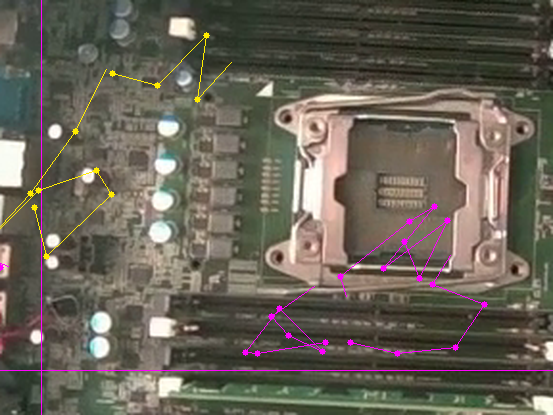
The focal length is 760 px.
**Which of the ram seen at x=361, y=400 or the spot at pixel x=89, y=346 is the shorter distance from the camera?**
ram seen at x=361, y=400

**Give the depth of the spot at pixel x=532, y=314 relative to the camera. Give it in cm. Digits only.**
28.4

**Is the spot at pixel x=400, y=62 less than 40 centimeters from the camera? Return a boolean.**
True

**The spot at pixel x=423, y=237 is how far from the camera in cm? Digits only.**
29.4

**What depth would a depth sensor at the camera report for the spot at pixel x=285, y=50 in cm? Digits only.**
30.8

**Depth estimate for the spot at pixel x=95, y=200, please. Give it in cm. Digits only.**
31.8

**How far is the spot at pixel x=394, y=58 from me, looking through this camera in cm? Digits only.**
30.0

